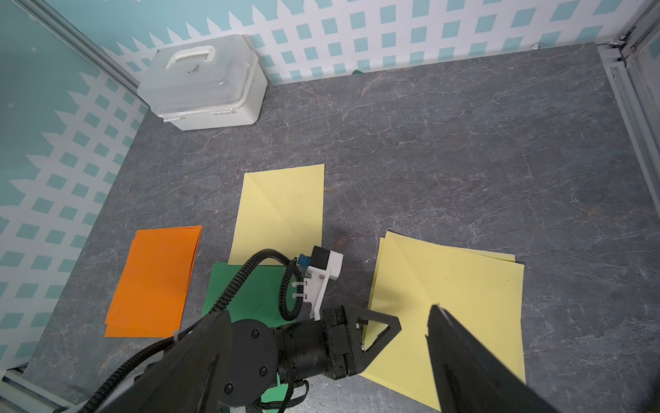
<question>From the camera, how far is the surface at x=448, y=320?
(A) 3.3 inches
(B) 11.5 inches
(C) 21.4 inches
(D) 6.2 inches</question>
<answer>(A) 3.3 inches</answer>
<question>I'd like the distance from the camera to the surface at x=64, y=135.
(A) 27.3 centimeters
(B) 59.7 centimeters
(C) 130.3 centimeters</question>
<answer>(B) 59.7 centimeters</answer>
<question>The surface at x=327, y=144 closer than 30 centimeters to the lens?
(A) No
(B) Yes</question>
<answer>(A) No</answer>
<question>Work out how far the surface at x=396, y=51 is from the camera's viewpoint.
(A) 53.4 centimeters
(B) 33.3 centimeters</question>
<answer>(A) 53.4 centimeters</answer>
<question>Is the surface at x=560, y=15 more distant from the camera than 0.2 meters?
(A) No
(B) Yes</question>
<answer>(B) Yes</answer>
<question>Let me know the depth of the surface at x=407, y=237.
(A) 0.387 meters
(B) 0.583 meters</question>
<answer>(A) 0.387 meters</answer>
